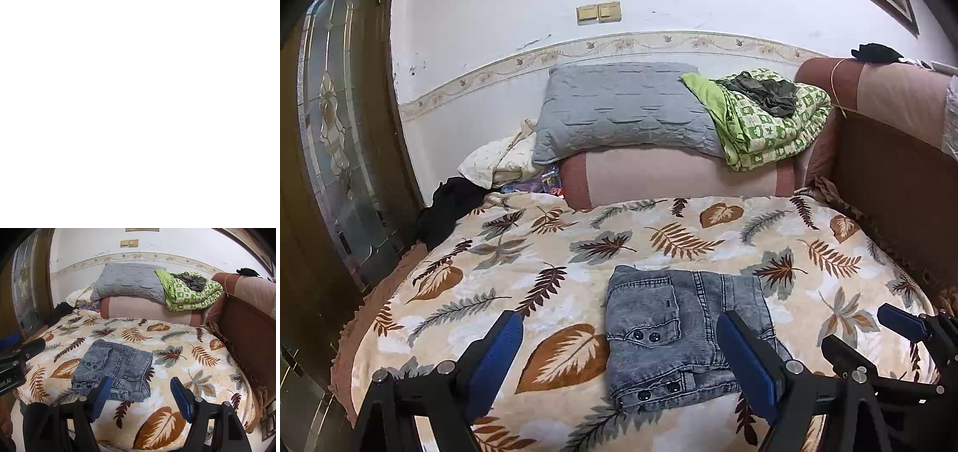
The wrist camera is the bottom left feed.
**The pants at (x=113, y=367) vs pixel (x=74, y=302): is the first one nearer the camera? Return a boolean.**
true

**Pixel (x=150, y=408) vs pixel (x=119, y=262): is the first one nearer the camera? Return a boolean.**
true

**Pixel (x=169, y=403) vs pixel (x=83, y=300): is the first one nearer the camera? Return a boolean.**
true

**Pixel (x=162, y=369) vs pixel (x=109, y=276): is the first one nearer the camera? Return a boolean.**
true

**how far apart the pants at (x=113, y=367) and pixel (x=74, y=302)**
about 80.3 centimetres

